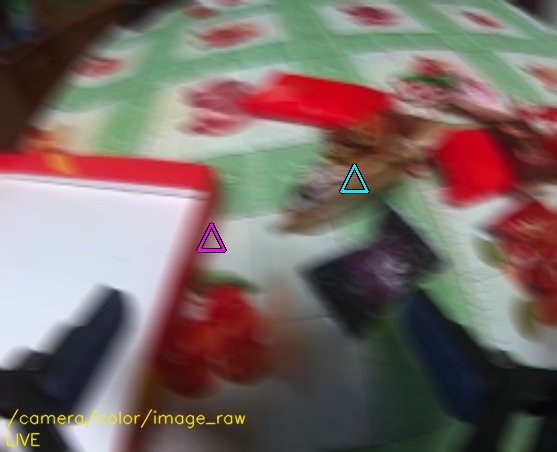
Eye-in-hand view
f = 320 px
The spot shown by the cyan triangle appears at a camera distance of 14.9 centimeters.
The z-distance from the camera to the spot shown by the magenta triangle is 18.5 centimeters.
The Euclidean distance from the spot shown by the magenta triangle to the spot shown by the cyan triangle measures 8.8 centimeters.
